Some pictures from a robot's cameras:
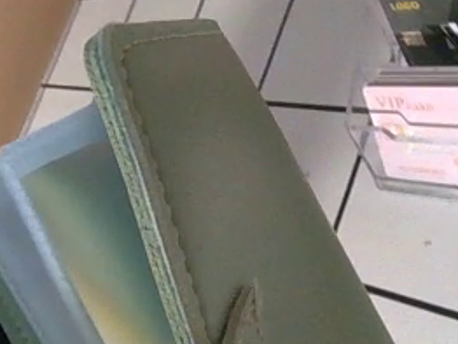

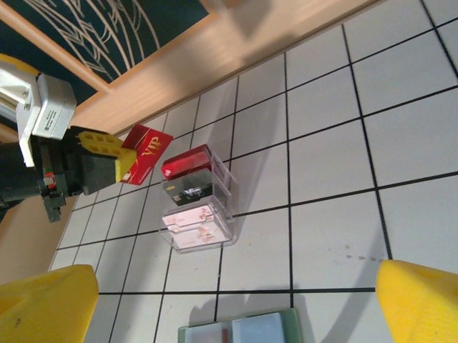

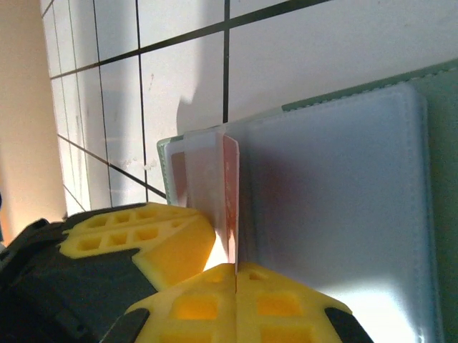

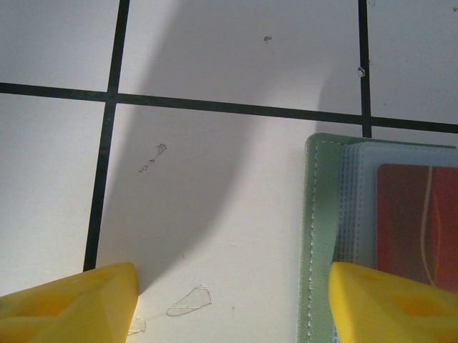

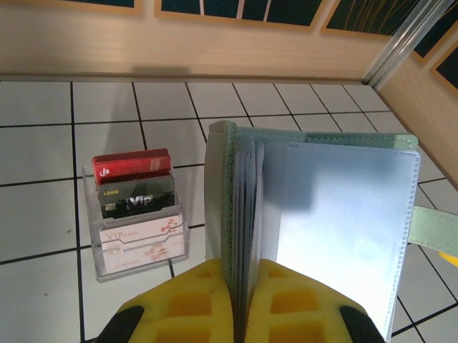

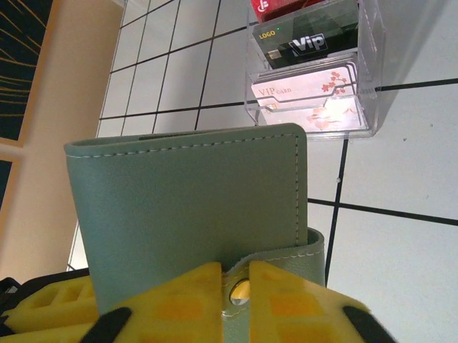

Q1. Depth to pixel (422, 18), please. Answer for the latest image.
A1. Around 8.7 inches

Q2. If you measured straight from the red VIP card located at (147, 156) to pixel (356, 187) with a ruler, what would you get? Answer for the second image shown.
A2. Around 9.6 inches

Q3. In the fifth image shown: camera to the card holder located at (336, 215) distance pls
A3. Around 4.5 inches

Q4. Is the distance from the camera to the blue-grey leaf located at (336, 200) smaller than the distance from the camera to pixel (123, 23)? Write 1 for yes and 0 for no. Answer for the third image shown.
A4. 1

